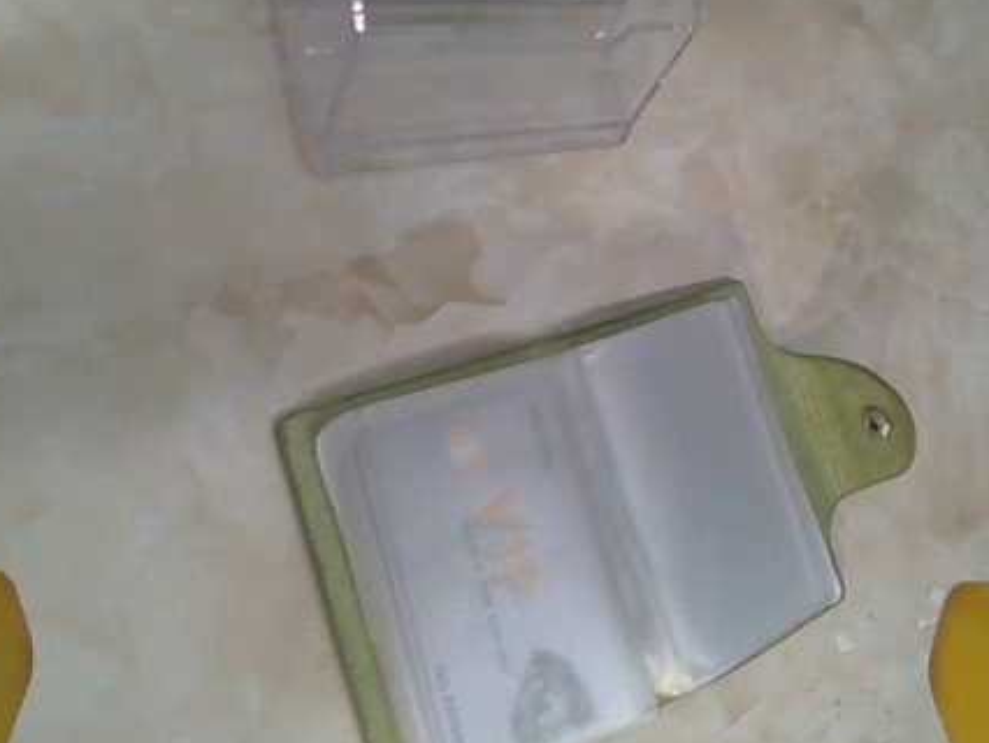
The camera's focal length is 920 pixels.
What is the forward (approach-axis) distance from the jaw tips to the credit cards? In mm, please. Roughly is fine.
Roughly 99 mm.

Is the card holder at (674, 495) located on the left relative to the gripper in this image? Return a boolean.
False

What is the projected distance from the fingertips to the card holder along the approach direction? In mm, please. Roughly is fine.
That'd be 134 mm.

